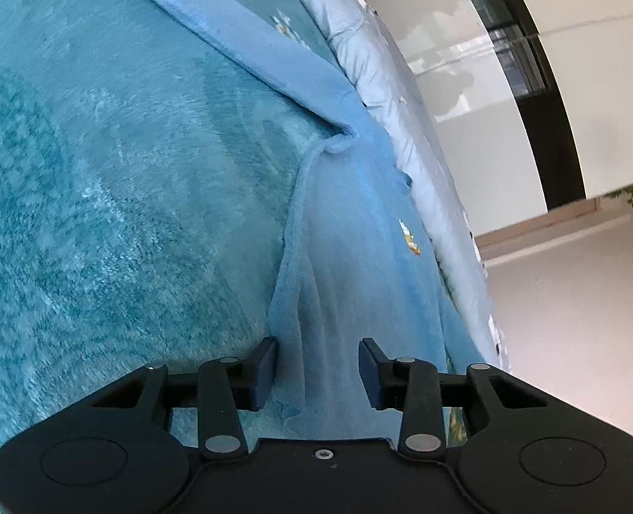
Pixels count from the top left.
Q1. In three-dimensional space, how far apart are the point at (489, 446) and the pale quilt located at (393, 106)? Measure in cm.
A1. About 56.9cm.

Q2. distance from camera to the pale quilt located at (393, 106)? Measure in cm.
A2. About 53.2cm.

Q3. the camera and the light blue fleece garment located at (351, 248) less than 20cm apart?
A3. No.

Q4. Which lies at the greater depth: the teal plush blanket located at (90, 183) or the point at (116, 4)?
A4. The point at (116, 4).

